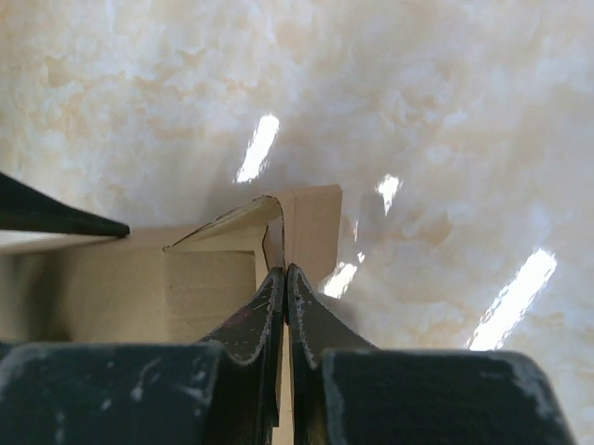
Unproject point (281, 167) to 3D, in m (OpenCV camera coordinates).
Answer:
(-0.011, -0.038, 0.253)

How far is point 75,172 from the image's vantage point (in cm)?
33.1

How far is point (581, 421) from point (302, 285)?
19.4 centimetres

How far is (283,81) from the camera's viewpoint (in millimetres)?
247

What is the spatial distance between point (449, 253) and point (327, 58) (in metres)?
0.144

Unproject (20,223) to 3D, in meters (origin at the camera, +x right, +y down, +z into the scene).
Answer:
(-0.133, 0.001, 0.174)

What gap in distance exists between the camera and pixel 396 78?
0.220 meters

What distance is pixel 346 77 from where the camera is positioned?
0.231 metres

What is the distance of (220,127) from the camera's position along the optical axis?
0.882ft

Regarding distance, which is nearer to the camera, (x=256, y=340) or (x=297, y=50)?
(x=256, y=340)

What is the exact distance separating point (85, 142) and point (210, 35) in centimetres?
15.2

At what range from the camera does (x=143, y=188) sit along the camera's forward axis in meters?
0.302

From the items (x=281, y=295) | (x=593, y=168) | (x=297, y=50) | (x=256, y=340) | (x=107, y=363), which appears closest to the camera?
(x=107, y=363)

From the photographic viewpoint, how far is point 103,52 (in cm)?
30.6

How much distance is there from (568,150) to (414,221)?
0.086 m

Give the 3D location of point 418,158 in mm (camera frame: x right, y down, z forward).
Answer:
(73, -38, 219)

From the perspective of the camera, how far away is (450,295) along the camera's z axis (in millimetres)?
218

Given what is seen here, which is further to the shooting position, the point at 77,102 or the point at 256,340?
the point at 77,102

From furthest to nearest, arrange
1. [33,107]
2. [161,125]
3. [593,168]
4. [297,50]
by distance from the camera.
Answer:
[33,107]
[161,125]
[297,50]
[593,168]

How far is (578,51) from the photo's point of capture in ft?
0.607

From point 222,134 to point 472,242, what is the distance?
0.602 feet

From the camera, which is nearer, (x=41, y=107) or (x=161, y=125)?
(x=161, y=125)

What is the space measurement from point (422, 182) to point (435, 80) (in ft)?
0.195
